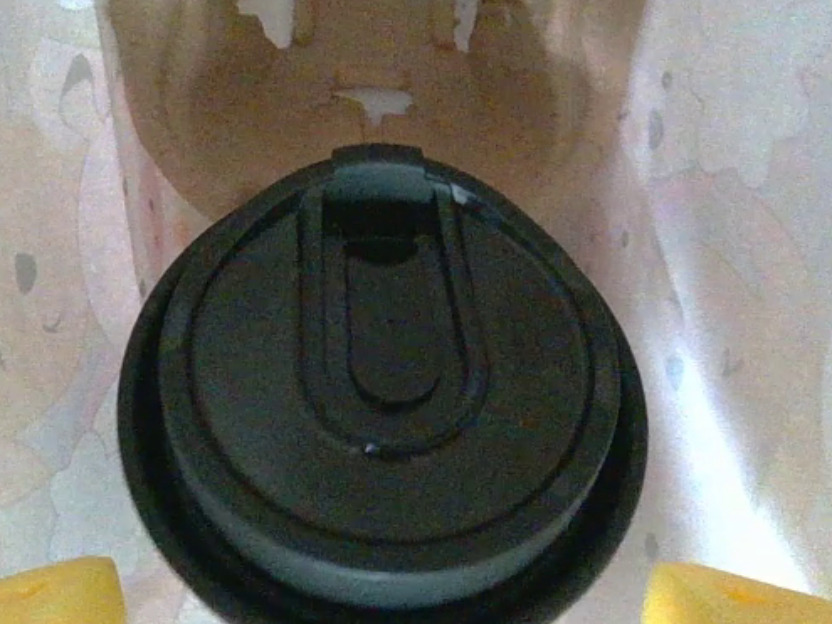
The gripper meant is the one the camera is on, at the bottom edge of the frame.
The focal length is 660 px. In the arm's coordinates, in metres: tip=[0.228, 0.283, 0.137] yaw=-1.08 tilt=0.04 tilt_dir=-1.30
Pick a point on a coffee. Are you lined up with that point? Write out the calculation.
Coffee: at (380, 436)
Going straight down, the gripper lands at: (383, 594)
Offset right in the picture ≈ 0.000 m
Offset up in the picture ≈ 0.021 m
Picture right, in the arm's axes = (cos(yaw), sin(yaw)) = (cos(-1.08), sin(-1.08)) = (0.471, -0.882)
Picture up, in the arm's axes = (-sin(yaw), cos(yaw)) = (0.882, 0.471)
Move = offset right × picture right + offset up × picture up = 0.000 × (0.471, -0.882) + 0.021 × (0.882, 0.471) = (0.019, 0.010) m
Target = tip + move = (0.228, 0.283) + (0.019, 0.010) = (0.247, 0.293) m
Length of the move = √(0.019² + 0.010²) = 0.021 m
Lined up (within 0.02 m)? 0.021 ≥ 0.02, so no
